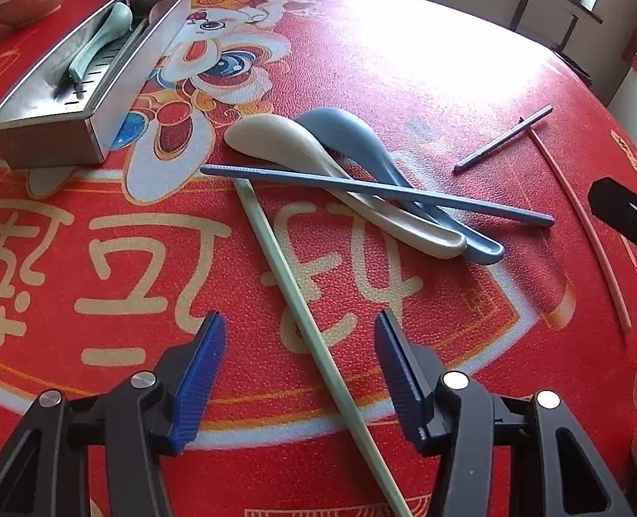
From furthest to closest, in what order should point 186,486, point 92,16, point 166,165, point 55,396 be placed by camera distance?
point 92,16
point 166,165
point 186,486
point 55,396

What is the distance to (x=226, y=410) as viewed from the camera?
0.11 m

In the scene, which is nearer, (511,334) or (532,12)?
(511,334)

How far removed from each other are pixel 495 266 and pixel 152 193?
18.7 cm

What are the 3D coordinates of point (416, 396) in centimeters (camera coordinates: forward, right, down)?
(7.6, 2.4, 3.5)

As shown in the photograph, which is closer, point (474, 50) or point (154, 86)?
point (154, 86)

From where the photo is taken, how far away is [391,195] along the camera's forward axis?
16.6 cm

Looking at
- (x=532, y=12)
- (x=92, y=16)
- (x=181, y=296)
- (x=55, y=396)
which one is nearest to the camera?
(x=55, y=396)

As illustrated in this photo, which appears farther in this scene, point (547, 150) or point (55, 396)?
point (547, 150)

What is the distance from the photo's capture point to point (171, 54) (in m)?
0.23

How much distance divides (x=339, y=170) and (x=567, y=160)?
0.26m

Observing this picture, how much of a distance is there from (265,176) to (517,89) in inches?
13.91

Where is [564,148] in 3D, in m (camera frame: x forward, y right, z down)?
(0.266, 0.260, -0.107)

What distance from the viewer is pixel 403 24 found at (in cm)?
35.7

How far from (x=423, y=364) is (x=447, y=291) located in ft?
0.24

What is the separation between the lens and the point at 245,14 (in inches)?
11.90

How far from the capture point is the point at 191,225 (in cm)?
15.0

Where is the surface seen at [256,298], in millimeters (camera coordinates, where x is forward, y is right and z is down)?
(137, -26, 17)

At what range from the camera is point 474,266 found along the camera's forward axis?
6.50 inches

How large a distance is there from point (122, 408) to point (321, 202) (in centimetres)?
13.3

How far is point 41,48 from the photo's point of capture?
23.3 centimetres

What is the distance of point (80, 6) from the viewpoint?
31.0cm

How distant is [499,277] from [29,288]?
0.24 metres
